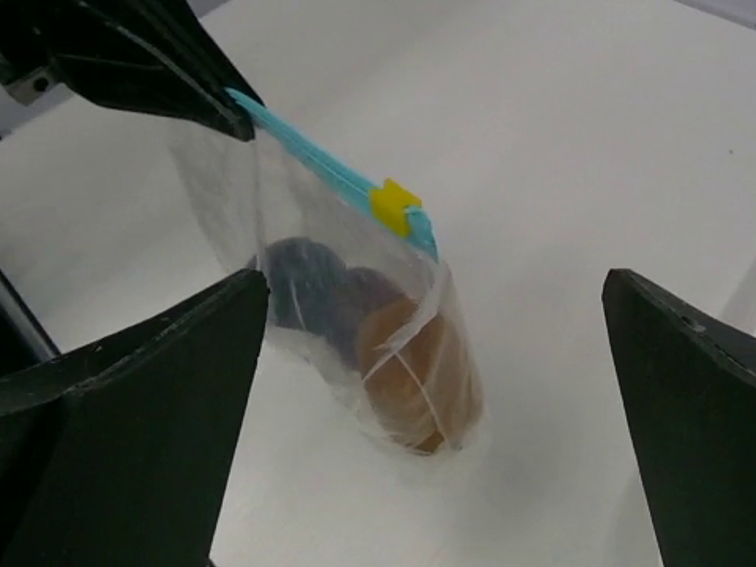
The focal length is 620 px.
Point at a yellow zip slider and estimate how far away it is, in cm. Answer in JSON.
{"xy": [389, 199], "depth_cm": 15.9}
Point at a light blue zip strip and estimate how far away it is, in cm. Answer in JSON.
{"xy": [340, 177], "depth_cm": 17.6}
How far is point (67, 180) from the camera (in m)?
0.63
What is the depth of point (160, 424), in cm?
9.3
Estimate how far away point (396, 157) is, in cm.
60.5
